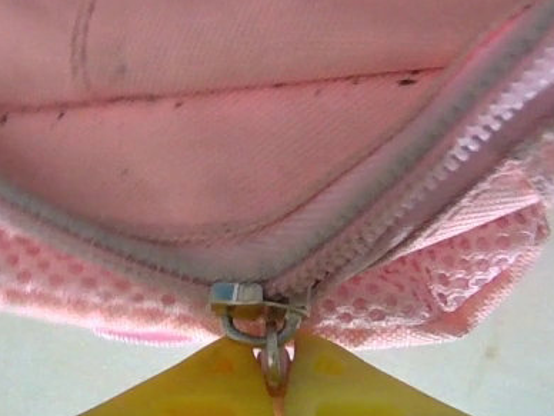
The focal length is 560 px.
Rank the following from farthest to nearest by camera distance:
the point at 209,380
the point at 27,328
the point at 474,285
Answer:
the point at 27,328 → the point at 474,285 → the point at 209,380

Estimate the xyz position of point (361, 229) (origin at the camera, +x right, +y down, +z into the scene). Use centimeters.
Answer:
(1.7, 0.4, 11.2)

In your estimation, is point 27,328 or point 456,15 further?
point 27,328

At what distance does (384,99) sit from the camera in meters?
0.126

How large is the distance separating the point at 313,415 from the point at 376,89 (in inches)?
3.11

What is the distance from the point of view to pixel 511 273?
135 millimetres

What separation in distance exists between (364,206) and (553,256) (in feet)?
0.226

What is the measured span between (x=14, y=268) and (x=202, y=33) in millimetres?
68

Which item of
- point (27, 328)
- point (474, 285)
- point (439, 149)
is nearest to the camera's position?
point (439, 149)

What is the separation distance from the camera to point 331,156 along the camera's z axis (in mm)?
124

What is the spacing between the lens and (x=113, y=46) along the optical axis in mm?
132

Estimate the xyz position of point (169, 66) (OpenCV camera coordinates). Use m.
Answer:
(-0.026, -0.034, 0.131)

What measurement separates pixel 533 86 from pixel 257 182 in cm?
6.0

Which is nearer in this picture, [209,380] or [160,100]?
[209,380]

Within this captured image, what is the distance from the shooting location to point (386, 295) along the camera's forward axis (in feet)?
0.406

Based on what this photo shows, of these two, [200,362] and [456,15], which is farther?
[456,15]

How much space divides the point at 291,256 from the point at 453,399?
0.266ft

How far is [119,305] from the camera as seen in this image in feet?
0.400

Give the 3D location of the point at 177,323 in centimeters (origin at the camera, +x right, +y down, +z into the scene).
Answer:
(-2.1, 2.5, 12.1)

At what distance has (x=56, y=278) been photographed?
123 millimetres

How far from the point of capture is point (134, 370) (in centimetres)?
17.9

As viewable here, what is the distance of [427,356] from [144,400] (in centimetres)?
10.7

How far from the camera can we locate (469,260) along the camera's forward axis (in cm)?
12.7
